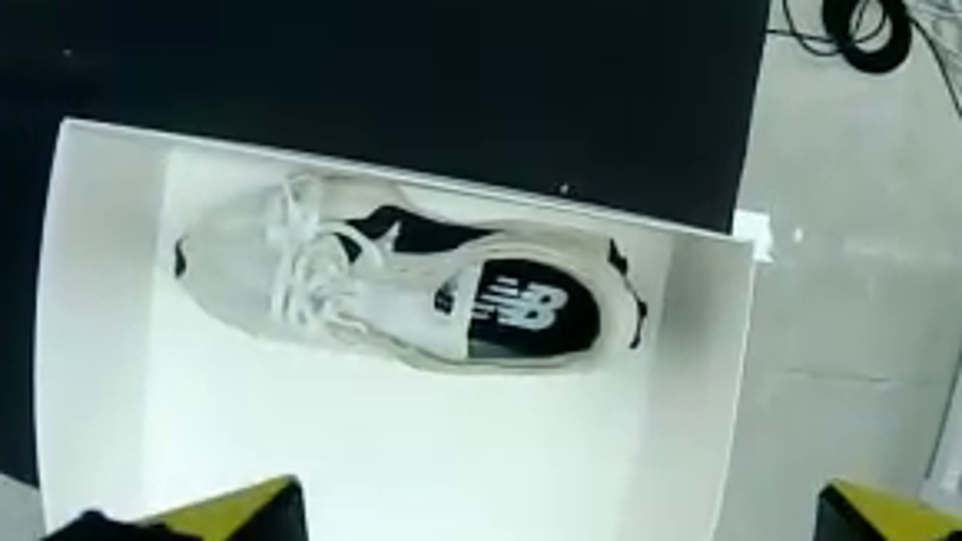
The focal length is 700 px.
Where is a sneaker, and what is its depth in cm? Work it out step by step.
Location: (326, 260)
Edge pixels: (396, 356), (424, 213)
Size in pixels = sqrt((424 - 396)**2 + (356 - 213)**2) = 146 px
Physical size ~ 8.4 cm
Depth = focal length * physical size / size in pixels = 700 * 8.4 / 146 = 40.3 cm
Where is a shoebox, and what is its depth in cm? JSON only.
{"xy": [512, 526], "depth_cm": 48.1}
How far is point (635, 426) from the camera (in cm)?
48.4
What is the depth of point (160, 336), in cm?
44.9
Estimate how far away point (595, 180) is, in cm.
47.1
